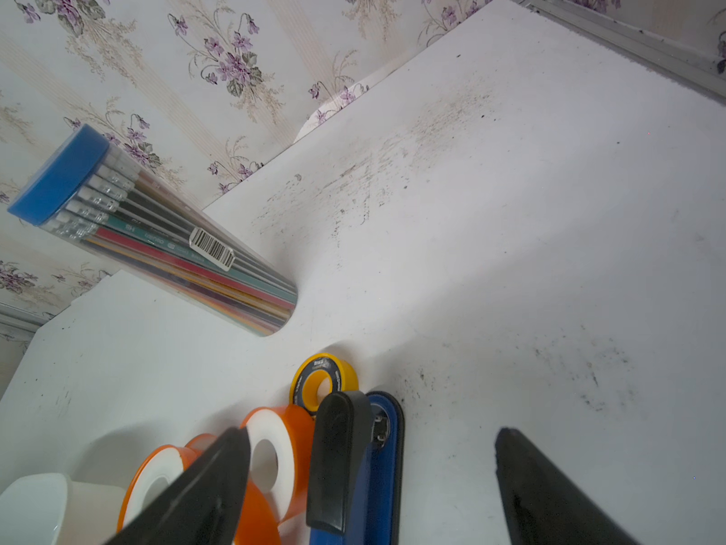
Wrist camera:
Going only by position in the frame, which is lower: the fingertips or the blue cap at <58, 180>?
the fingertips
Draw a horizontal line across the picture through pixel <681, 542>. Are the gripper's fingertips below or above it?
above
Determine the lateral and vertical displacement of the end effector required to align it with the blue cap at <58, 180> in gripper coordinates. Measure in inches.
7.0 to the left and 2.1 up
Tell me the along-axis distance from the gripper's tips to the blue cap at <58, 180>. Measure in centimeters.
11.4
